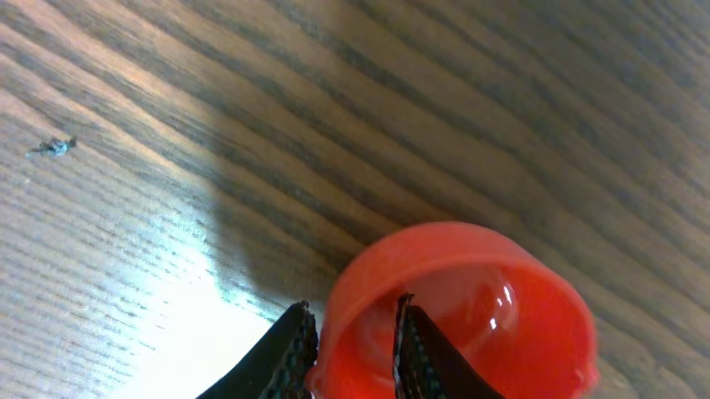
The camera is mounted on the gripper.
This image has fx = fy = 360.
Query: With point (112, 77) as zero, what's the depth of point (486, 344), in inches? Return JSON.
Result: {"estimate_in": 0.9}
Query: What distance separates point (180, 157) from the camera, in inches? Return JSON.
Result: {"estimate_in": 3.8}
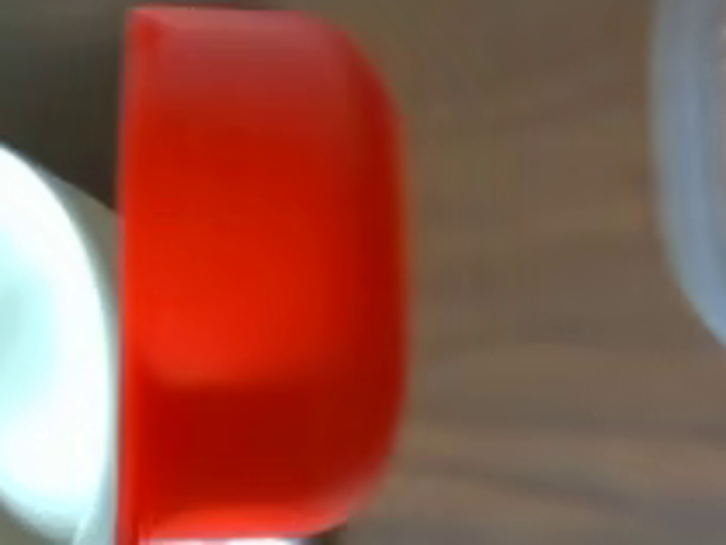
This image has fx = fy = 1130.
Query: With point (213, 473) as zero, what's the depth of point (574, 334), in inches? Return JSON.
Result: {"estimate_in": 9.4}
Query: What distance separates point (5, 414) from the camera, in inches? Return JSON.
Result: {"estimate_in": 15.5}
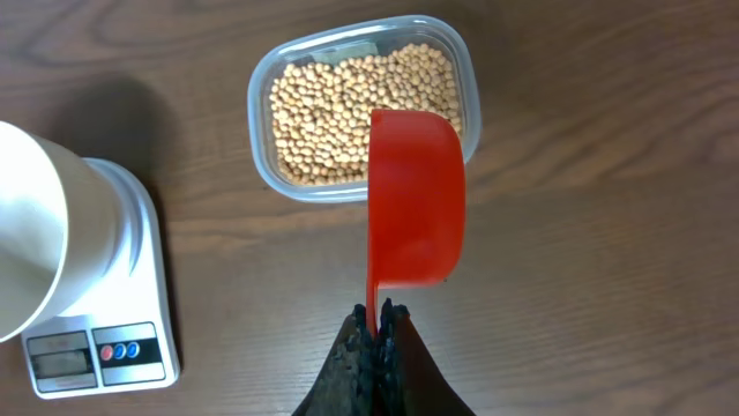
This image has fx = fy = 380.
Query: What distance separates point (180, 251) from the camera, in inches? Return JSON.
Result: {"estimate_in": 13.9}
